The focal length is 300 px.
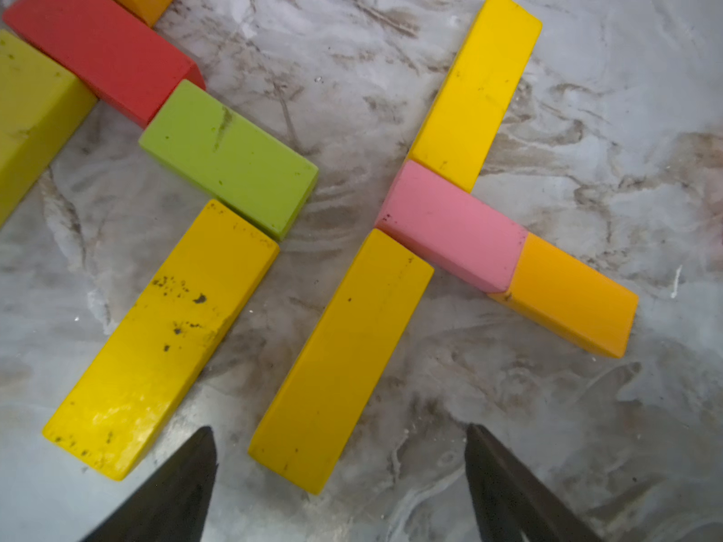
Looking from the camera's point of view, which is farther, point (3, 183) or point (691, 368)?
point (691, 368)

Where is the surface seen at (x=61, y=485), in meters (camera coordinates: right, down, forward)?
(-0.107, 0.071, 0.102)

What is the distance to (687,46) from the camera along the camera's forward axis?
0.189 metres

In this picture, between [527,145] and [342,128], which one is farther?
[527,145]

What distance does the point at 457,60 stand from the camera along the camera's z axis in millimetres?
137

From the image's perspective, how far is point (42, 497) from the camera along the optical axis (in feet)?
0.329

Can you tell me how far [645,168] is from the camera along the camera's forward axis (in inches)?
6.82

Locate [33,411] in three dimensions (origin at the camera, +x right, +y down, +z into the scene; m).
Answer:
(-0.118, 0.047, 0.102)

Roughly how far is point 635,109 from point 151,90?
0.782 feet

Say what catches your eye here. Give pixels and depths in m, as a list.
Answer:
- spotted yellow bar [163,338]: 0.101 m
- orange-yellow block [567,292]: 0.137 m
- pink block [450,226]: 0.128 m

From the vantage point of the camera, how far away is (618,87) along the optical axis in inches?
6.88

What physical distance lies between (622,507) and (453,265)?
134mm

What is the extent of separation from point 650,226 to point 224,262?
0.693 ft

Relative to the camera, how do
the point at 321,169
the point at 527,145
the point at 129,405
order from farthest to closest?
the point at 527,145, the point at 321,169, the point at 129,405

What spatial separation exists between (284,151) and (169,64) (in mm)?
52

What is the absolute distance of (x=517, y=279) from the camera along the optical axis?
132 mm

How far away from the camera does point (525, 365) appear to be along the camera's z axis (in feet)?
0.479

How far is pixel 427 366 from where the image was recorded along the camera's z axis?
13.6 centimetres
